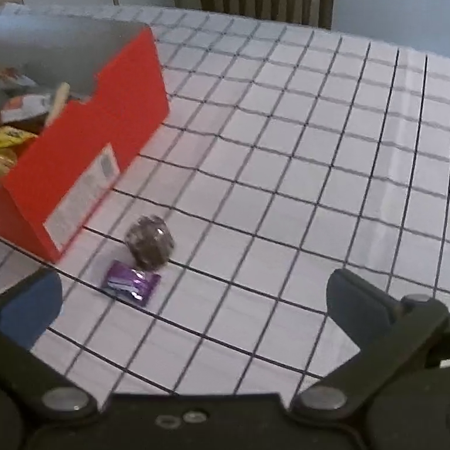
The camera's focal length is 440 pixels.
In the real world, how wide is the brown round snack at [148, 239]? Answer: Approximately 3.2 cm.
I'm trying to tell which is farther from the camera, the red box at [95, 48] or the purple candy at [125, 281]. Answer: The red box.
Give me the depth of the brown round snack at [148, 239]. Answer: Approximately 31.4 cm.
